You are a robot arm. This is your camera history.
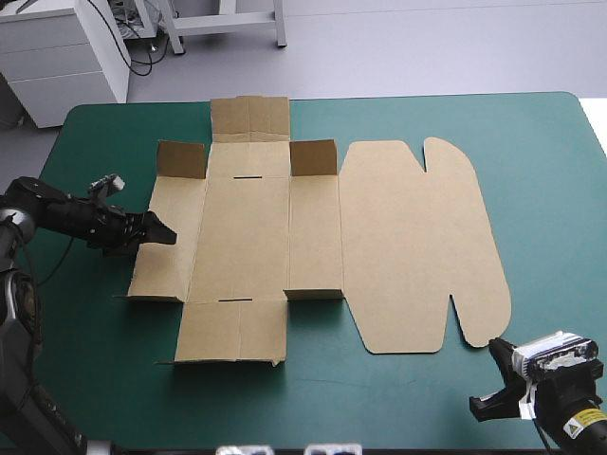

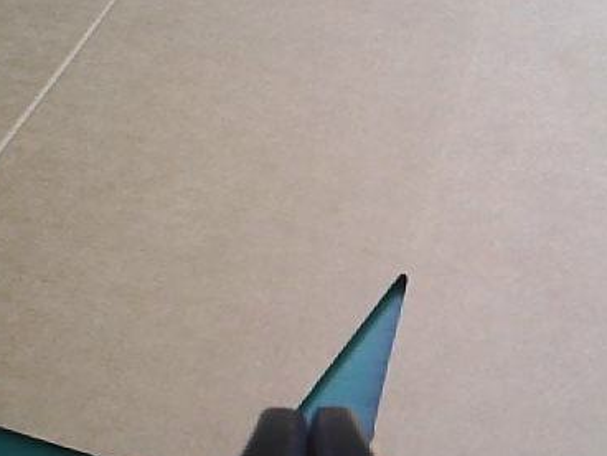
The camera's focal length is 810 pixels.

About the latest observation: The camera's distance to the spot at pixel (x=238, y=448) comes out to 25.5 centimetres.
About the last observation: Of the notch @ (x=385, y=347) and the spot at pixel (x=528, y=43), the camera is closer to the notch @ (x=385, y=347).
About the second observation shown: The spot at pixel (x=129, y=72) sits 36.1 centimetres from the camera.
